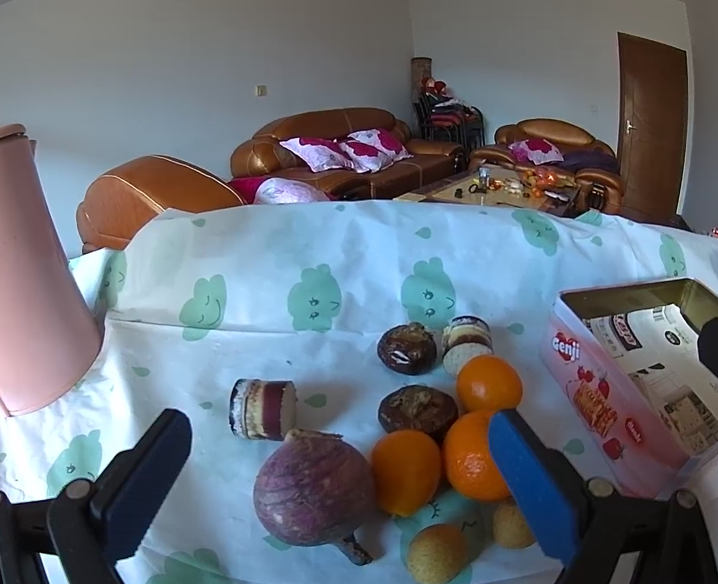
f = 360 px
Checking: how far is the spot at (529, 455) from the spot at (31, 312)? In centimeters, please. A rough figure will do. 31 cm
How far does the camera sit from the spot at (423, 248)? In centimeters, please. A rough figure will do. 30 cm
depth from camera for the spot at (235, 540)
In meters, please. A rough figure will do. 0.13 m
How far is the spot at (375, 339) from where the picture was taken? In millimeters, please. 259 mm
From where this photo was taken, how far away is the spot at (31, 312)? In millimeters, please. 186 mm
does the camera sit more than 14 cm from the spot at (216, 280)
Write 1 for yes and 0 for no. 1
